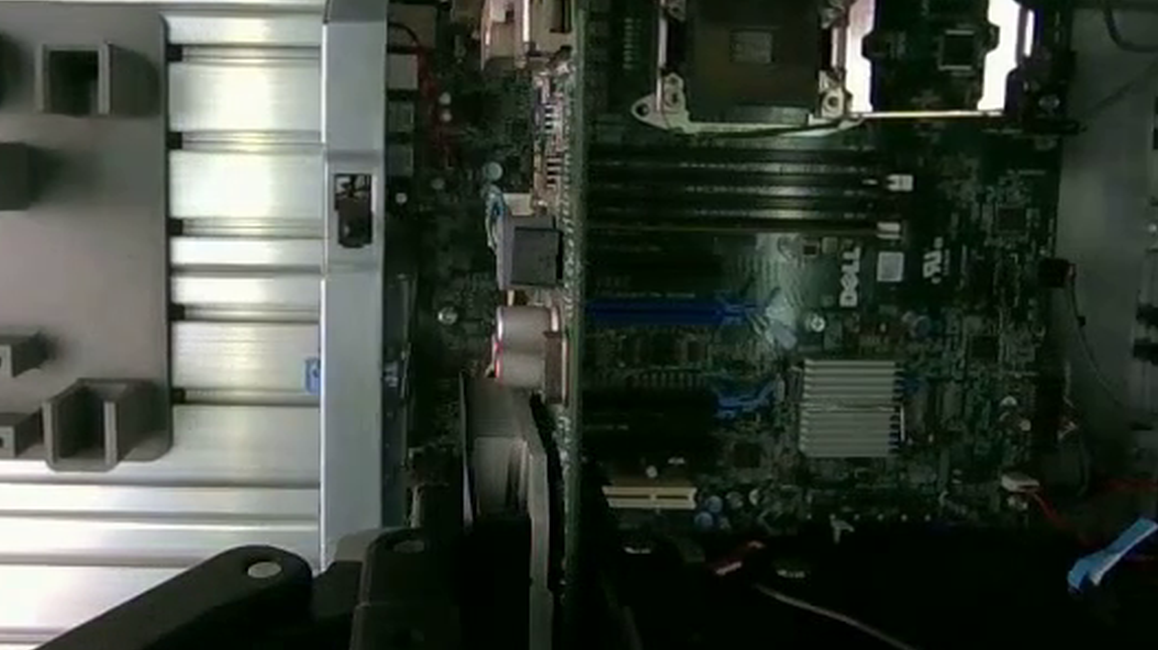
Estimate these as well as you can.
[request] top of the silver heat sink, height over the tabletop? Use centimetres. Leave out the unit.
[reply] 1.6
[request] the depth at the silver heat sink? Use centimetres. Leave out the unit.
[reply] 38.1
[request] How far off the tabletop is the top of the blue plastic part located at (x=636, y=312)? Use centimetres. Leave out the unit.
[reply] 1.7
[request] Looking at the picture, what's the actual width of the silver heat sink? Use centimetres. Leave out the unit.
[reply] 4.5
